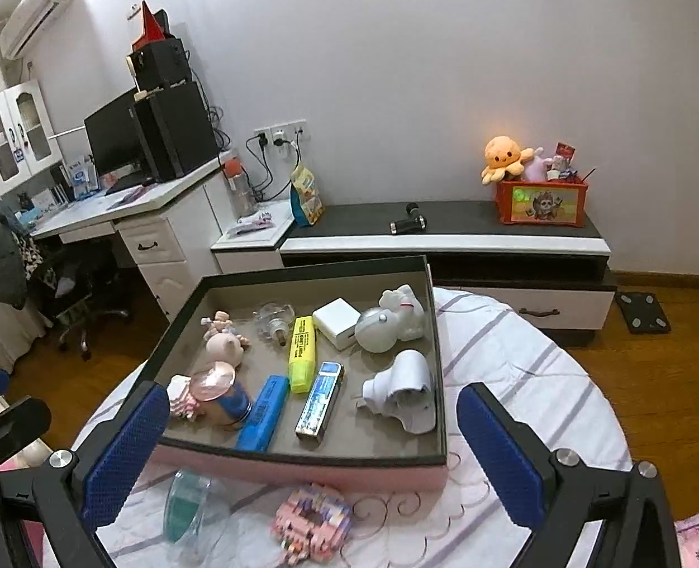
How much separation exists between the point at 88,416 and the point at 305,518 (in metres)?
1.568

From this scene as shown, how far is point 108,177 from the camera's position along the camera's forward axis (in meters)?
1.619

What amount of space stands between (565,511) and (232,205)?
5.023ft

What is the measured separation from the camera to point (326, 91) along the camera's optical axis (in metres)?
1.195

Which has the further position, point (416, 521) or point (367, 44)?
point (367, 44)

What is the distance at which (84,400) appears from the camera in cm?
123.8

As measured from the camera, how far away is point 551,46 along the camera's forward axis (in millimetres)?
862

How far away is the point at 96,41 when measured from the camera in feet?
3.726

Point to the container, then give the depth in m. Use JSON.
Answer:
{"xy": [195, 514], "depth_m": 0.203}

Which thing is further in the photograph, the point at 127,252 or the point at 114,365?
the point at 127,252

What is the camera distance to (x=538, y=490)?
0.196ft

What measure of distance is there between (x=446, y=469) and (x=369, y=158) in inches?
50.91

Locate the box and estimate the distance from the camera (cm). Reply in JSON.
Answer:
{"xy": [307, 469], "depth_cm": 21.0}

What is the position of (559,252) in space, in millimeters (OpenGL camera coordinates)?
(669, 101, -946)

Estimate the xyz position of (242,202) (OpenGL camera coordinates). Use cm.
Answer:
(-46.1, 35.9, -142.8)

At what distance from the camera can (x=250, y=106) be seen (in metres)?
1.287

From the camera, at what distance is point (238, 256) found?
4.196 feet

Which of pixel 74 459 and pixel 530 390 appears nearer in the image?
pixel 74 459

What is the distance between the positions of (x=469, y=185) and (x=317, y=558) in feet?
4.413
